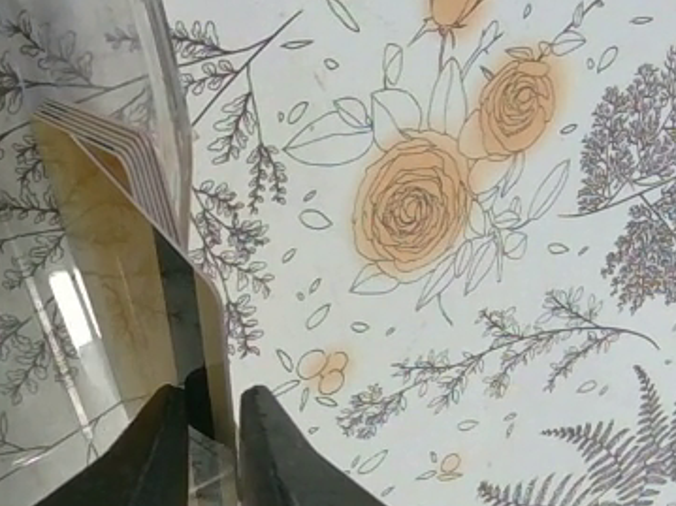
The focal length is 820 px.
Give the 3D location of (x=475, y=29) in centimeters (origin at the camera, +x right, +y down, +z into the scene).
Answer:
(3.4, -5.8, 22.2)

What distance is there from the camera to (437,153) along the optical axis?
22.8cm

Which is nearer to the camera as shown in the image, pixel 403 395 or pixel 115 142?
pixel 115 142

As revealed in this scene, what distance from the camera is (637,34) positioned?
0.253 m

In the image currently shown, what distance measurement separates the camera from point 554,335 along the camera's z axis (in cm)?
27.7

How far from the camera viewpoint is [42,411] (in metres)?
0.188

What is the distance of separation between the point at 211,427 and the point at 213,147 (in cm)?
7.5

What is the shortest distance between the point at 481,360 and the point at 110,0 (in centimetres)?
15.7

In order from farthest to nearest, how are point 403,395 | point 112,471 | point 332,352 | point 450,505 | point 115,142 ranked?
point 450,505 → point 403,395 → point 332,352 → point 115,142 → point 112,471

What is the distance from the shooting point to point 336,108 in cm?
20.7

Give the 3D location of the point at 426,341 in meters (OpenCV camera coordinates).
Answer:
(0.025, 0.027, 0.248)

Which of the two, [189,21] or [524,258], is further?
[524,258]

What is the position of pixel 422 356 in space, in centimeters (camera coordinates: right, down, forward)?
(2.4, 3.1, 24.9)

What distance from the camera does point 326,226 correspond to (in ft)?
0.708

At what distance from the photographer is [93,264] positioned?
18.1 cm

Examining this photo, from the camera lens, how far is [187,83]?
0.184 m

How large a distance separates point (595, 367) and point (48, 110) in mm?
207

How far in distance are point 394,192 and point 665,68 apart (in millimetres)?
99

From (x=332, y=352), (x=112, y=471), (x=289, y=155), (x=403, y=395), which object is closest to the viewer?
(x=112, y=471)

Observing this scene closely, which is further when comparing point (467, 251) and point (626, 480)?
point (626, 480)

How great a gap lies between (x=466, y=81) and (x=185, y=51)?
0.080m

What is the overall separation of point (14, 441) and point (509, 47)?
0.164 m

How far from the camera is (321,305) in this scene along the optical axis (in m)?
0.223
